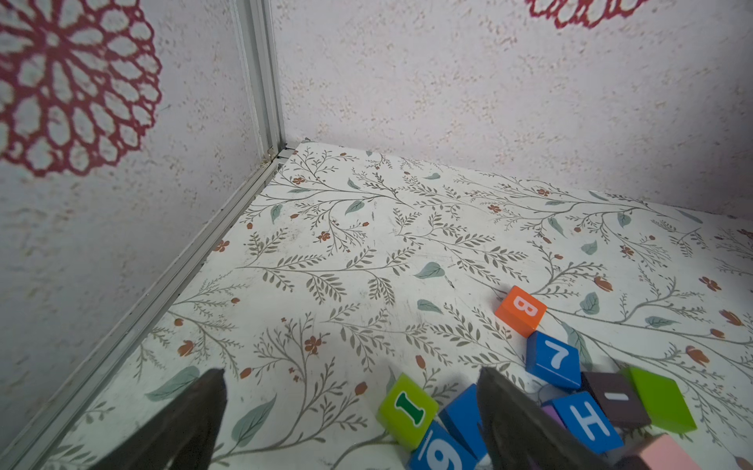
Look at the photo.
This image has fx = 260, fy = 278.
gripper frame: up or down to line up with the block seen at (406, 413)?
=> In the end effector's frame, the vertical direction toward the block seen at (406, 413) is down.
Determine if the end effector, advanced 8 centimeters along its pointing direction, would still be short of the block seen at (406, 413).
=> Nope
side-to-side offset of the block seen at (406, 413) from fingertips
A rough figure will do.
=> Laterally, the block seen at (406, 413) lies away from the gripper tips by 3 centimeters to the right.
